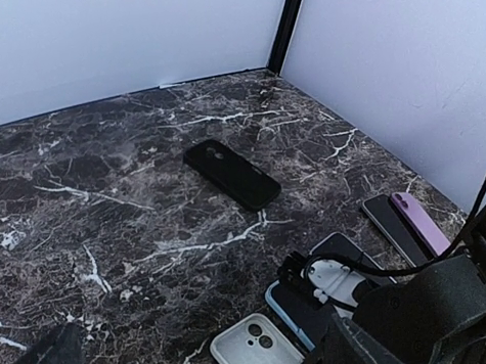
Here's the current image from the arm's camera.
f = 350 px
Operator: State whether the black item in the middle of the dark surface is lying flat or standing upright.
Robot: Lying flat.
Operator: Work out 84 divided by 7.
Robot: It's 12.
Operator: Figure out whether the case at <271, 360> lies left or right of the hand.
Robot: right
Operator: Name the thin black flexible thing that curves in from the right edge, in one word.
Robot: Cable
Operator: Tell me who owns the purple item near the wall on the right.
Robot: Can't tell from the photo.
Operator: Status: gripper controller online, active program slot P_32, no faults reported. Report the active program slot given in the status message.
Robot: The active program slot is P_32.
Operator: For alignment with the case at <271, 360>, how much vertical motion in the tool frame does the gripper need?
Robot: 23.2 centimetres down
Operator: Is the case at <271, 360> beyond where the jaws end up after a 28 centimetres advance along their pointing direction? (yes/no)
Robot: no
